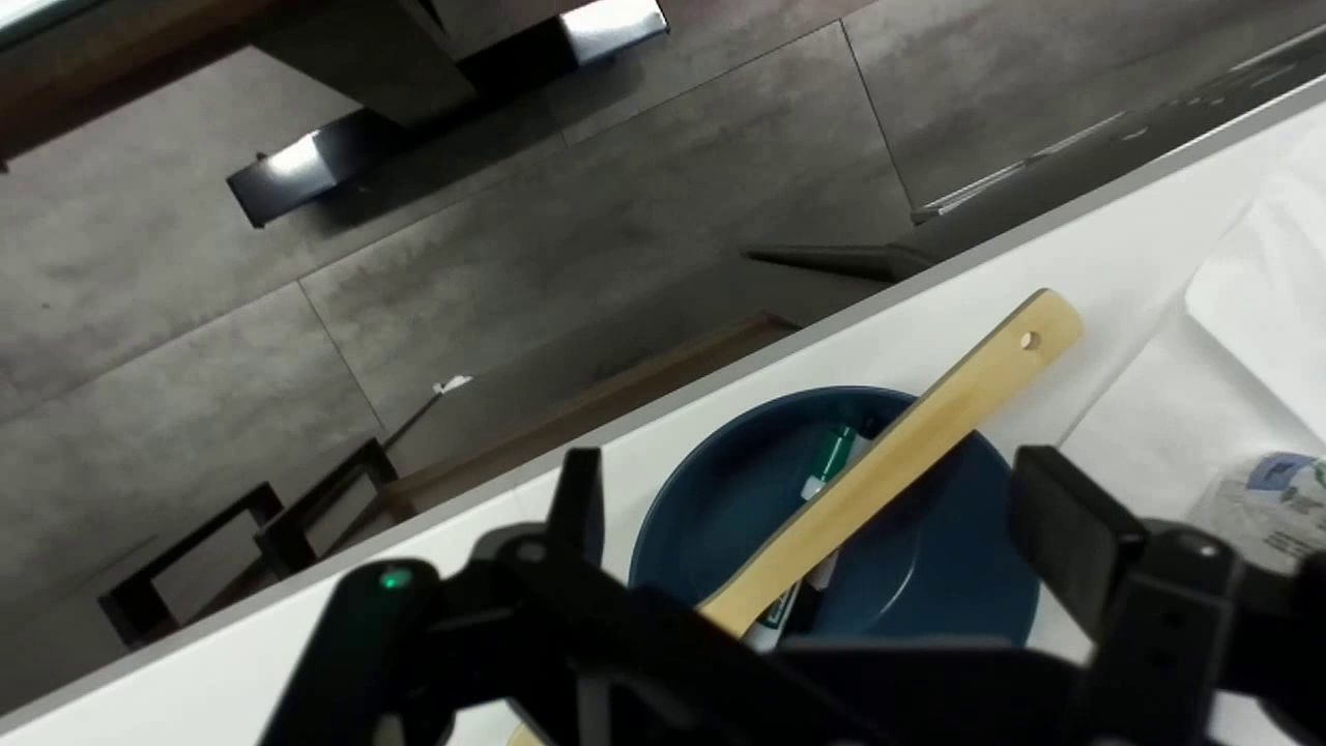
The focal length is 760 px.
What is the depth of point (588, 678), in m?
0.094
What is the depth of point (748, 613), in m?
0.310
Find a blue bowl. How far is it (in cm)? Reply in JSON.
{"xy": [932, 576], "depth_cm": 37.1}
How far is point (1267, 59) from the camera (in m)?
0.459
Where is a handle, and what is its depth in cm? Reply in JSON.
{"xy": [1038, 333], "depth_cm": 29.1}
